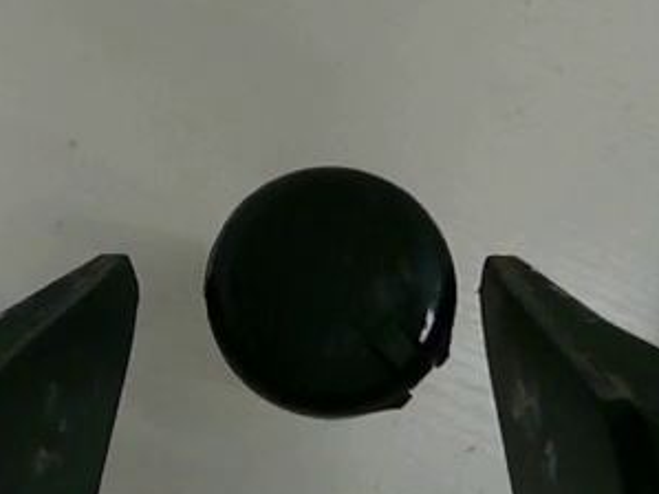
(1) If I'm looking through this camera, how far away is the surface at (223, 477), in mm?
Solution: About 234 millimeters from the camera.
(2) Using depth, how far is the surface at (342, 89) from the surface at (144, 420), in mm?
Solution: Roughly 109 millimeters in a straight line.
(3) What depth does the camera see the surface at (342, 89) at, in mm?
Solution: Around 253 millimeters.
(4) If I'm looking through this camera, how far away is the surface at (144, 420), in mm?
Solution: It's about 234 millimeters away.
(5) How far does the surface at (655, 409) lie from the point of view of this shot, in mm?
Solution: The camera is 82 millimeters from the surface at (655, 409).
(6) Range to the surface at (18, 51), in mm?
Solution: Looks like 246 millimeters.
